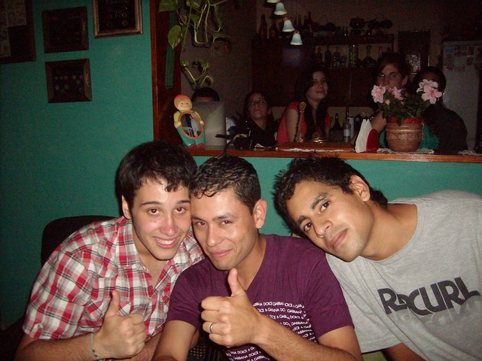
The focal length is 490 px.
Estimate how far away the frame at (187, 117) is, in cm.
281.2
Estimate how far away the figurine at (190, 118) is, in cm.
281.2
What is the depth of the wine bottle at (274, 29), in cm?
571.7
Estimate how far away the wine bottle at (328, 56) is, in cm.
558.5
